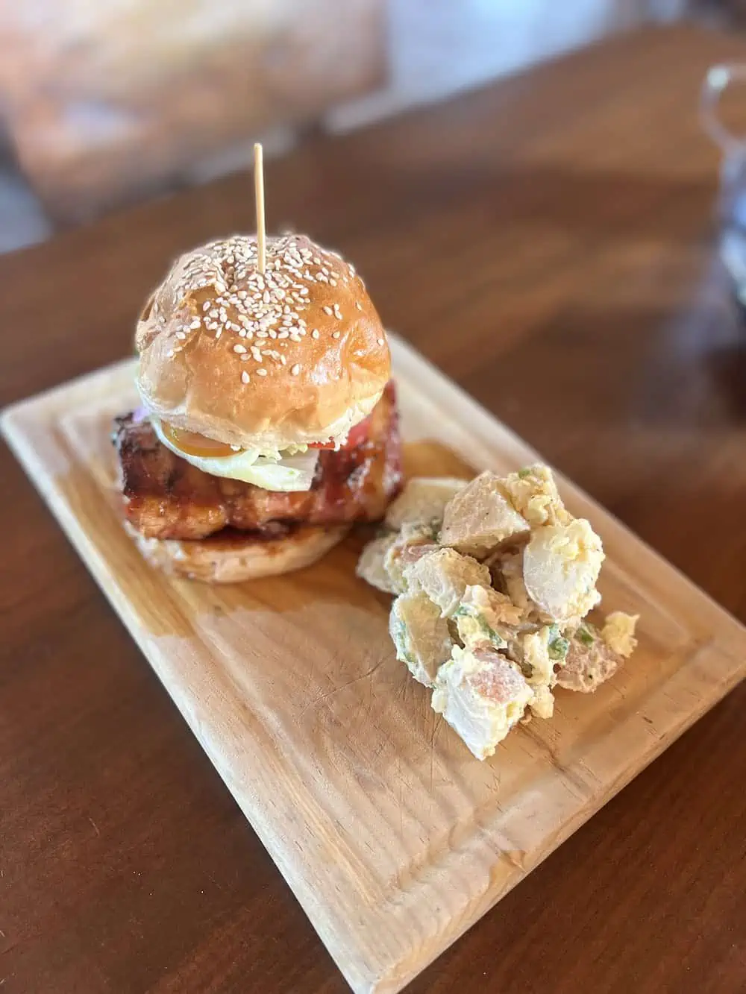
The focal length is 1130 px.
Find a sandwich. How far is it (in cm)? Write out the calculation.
Position in the image: (256, 411)
Endpoints: (224, 581), (292, 235)
Size in pixels = √((292 - 224)² + (581 - 235)²) = 353 px
Physical size ≈ 13.7 cm
Distance = focal length × physical size / size in pixels = 1130 × 13.7 / 353 = 43.9 cm
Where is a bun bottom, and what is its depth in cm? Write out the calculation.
Position in the image: (238, 554)
Endpoints: (146, 558), (345, 534)
Size in pixels = √((345 - 146)² + (558 - 534)²) = 200 px
Physical size ≈ 8.3 cm
Distance = focal length × physical size / size in pixels = 1130 × 8.3 / 200 = 46.9 cm
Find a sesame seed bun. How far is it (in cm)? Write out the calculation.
Position in the image: (262, 344)
Endpoints: (136, 338), (388, 350)
Size in pixels = √((388 - 136)² + (350 - 338)²) = 252 px
Physical size ≈ 9.5 cm
Distance = focal length × physical size / size in pixels = 1130 × 9.5 / 252 = 42.6 cm
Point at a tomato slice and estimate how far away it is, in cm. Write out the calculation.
Position in the image: (351, 438)
Endpoints: (309, 447), (369, 429)
Size in pixels = √((369 - 309)² + (447 - 429)²) = 63 px
Physical size ≈ 2.7 cm
Distance = focal length × physical size / size in pixels = 1130 × 2.7 / 63 = 48.4 cm
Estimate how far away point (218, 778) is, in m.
0.422
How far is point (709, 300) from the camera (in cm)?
64.2
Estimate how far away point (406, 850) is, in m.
0.395
